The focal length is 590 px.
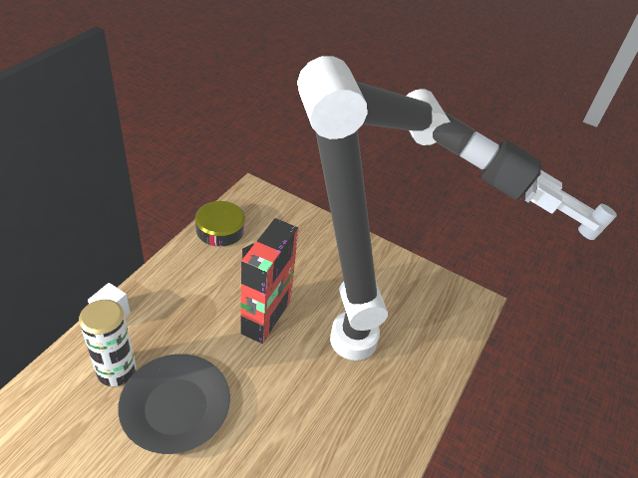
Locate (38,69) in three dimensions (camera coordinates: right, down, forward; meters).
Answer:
(-0.496, -0.301, 1.037)

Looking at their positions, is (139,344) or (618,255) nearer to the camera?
(139,344)

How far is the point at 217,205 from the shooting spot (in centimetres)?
102.0

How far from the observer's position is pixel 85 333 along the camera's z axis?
0.716m

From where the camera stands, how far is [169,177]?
2231 mm

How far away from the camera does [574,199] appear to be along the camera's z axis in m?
0.828

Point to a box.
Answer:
(267, 279)

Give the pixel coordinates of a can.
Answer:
[108,342]

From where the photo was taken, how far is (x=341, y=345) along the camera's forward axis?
853 millimetres

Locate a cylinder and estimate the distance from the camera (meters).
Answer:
(600, 217), 0.799 meters

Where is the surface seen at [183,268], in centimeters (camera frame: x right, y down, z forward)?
(-22.1, 4.8, 96.1)

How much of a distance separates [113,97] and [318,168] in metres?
1.206

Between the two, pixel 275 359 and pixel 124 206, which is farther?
pixel 124 206

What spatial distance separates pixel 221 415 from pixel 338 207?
0.331 metres

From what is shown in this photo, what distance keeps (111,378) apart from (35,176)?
544mm

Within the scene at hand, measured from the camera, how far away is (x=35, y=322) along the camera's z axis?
1330 mm

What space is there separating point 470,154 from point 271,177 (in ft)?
5.034

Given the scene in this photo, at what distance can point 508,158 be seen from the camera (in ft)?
2.595

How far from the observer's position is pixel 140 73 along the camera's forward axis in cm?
270.3
